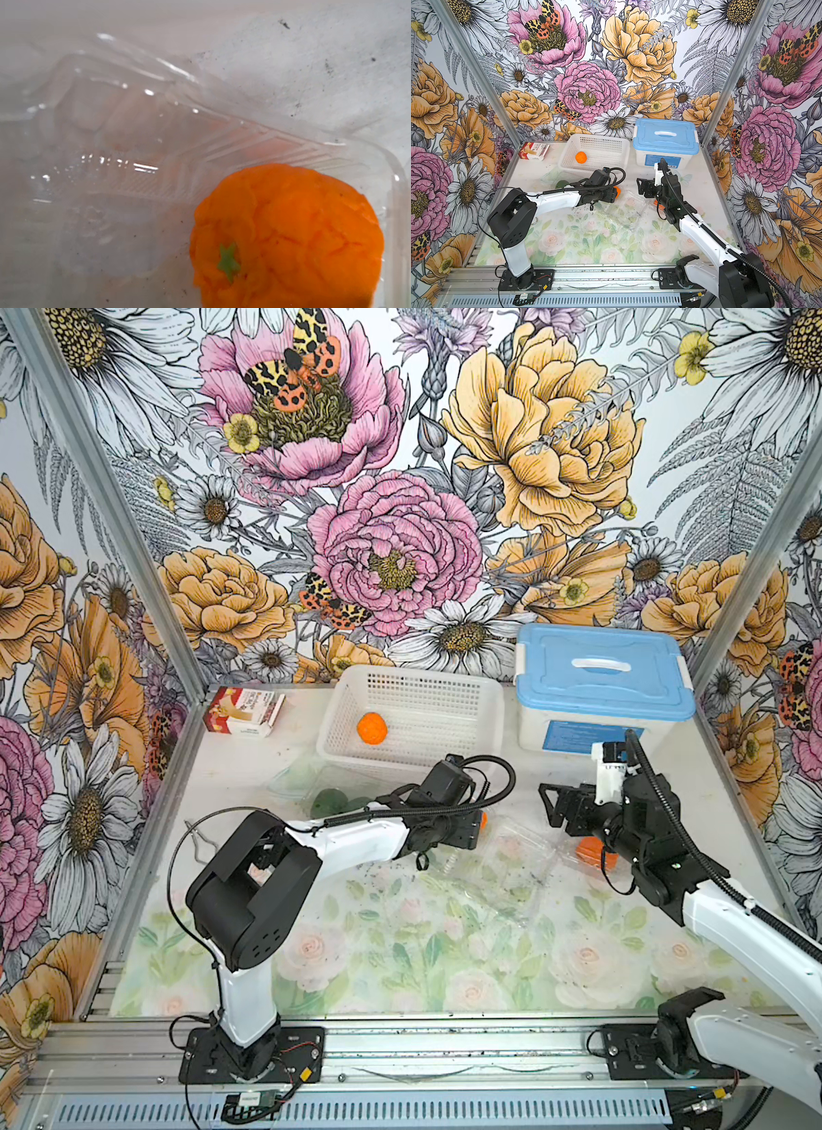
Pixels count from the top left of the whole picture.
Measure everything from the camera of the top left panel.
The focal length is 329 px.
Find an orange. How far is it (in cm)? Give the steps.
Pixel: (285, 265)
Opposite edges: (189, 251), (379, 281)
Size in the image = sqrt((379 - 189)**2 + (281 - 251)**2) = 192 px
Real size ~ 6.0 cm
Distance = focal length * real size / size in the image = 329 * 6.0 / 192 = 10.3 cm
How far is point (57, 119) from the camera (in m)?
0.138
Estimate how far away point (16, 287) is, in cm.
12.7
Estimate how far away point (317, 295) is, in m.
0.092
